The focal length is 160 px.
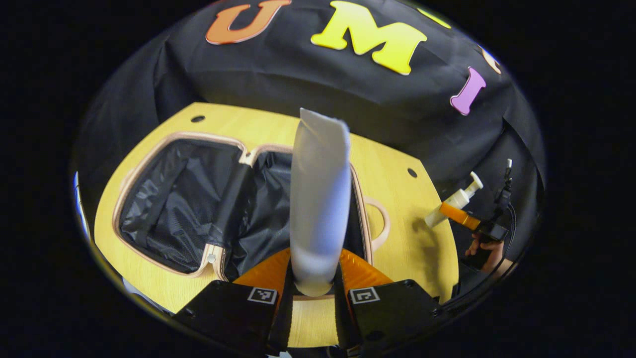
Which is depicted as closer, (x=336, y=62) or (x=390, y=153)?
(x=336, y=62)

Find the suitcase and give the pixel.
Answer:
[169,209]

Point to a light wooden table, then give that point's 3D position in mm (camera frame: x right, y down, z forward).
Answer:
(397, 238), at (189, 155, 313)

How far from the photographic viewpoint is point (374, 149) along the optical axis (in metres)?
0.545

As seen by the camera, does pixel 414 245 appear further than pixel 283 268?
Yes

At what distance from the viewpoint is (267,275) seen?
8.6 centimetres

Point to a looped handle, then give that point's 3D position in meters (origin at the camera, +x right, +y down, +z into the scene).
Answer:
[380, 223], at (0.146, 0.113, 0.332)

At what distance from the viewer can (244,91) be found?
423 mm

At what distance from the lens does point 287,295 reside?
0.219ft

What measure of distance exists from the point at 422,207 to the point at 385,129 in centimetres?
34.4

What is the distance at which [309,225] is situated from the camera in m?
0.081

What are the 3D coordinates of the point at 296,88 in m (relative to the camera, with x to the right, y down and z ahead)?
(-0.067, -0.338, 0.423)

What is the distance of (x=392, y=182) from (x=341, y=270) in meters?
0.420

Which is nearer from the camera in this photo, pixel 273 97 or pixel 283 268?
pixel 283 268

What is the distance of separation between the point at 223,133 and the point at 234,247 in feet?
1.173

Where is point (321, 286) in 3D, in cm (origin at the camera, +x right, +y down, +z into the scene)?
(0.3, 8.9, 9.3)

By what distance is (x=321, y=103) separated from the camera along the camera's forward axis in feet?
1.540

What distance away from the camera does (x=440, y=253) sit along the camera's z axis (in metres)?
0.309

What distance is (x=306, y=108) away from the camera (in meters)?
0.487

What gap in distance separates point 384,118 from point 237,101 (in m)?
0.539
